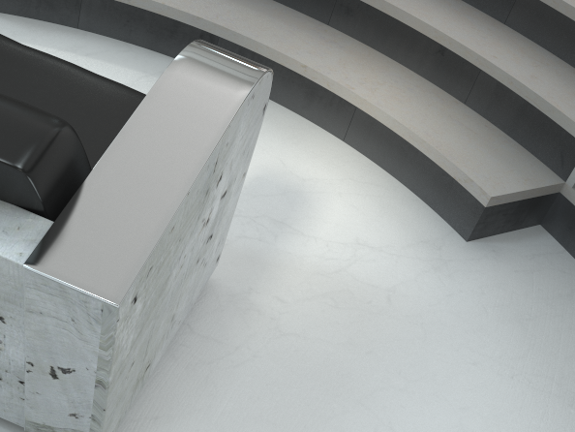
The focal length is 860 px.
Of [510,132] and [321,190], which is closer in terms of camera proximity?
[321,190]

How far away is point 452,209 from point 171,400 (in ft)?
3.80

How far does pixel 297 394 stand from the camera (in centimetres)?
190

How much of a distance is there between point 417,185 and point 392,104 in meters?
0.28

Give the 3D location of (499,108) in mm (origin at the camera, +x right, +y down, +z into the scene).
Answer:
(688, -347, 2789)

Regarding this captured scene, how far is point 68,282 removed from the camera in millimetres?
1219

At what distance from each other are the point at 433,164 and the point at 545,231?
17.9 inches

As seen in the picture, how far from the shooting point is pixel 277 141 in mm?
2685

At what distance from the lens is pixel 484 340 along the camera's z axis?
2225 millimetres

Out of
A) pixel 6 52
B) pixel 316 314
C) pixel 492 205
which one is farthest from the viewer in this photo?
pixel 492 205

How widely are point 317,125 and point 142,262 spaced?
5.39 feet

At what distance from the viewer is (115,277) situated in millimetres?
1239

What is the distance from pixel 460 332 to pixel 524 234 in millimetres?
596

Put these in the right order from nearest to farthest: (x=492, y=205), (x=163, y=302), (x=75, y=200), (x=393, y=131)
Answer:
(x=75, y=200)
(x=163, y=302)
(x=492, y=205)
(x=393, y=131)

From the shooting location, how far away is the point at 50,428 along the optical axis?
1.54 metres

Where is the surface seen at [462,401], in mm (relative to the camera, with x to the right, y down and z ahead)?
(416, 441, 2026)

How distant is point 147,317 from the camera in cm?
146

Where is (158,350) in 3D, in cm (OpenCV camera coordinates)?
(-26, 27, 173)

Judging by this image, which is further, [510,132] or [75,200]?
[510,132]

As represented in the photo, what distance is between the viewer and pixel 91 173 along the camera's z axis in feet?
4.41

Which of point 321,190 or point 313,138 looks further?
point 313,138

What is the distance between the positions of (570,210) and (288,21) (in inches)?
44.8

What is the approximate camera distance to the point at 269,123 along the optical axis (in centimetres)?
276
